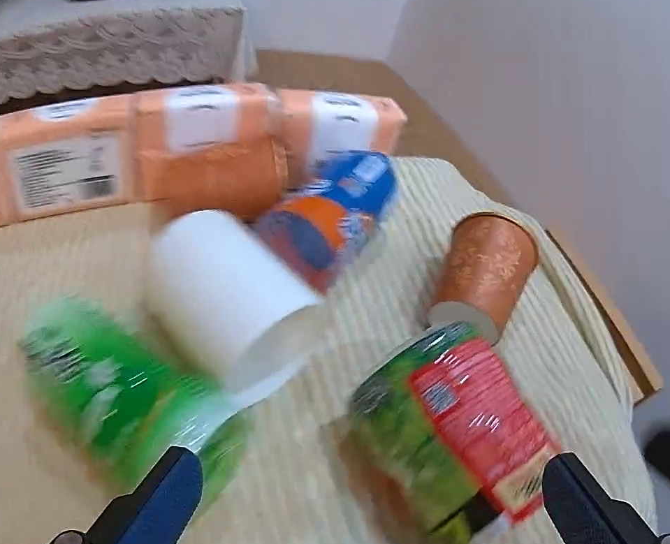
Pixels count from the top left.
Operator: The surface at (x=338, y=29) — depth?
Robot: 158.8cm
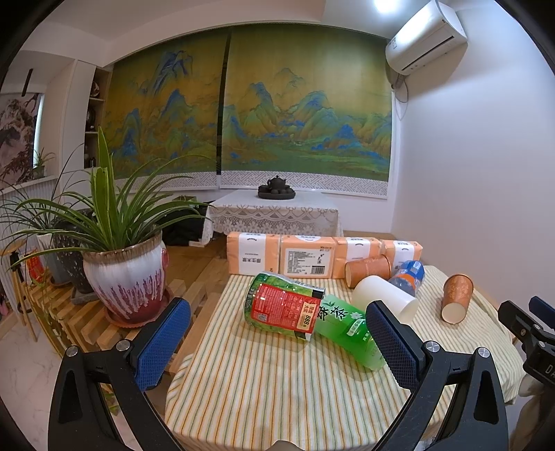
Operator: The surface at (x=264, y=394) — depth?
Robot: 19.7cm
